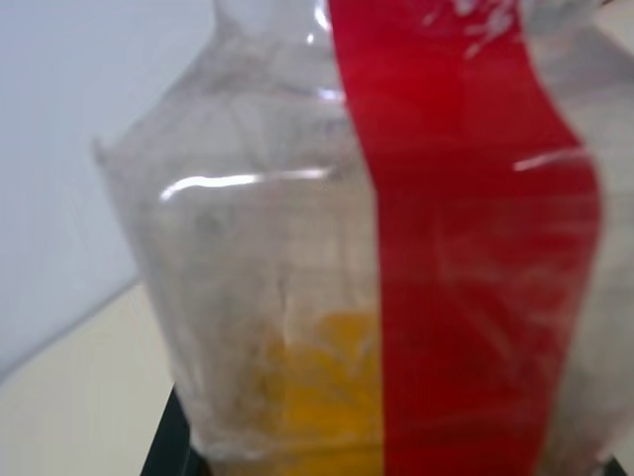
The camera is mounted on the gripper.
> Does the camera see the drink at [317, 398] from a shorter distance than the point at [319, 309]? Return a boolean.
True
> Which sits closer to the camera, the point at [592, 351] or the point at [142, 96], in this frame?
The point at [592, 351]
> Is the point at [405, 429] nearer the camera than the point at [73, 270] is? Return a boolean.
True
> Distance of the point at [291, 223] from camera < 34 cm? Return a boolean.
True
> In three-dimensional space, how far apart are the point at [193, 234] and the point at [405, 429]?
17.8 cm
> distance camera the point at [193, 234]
21.2 cm
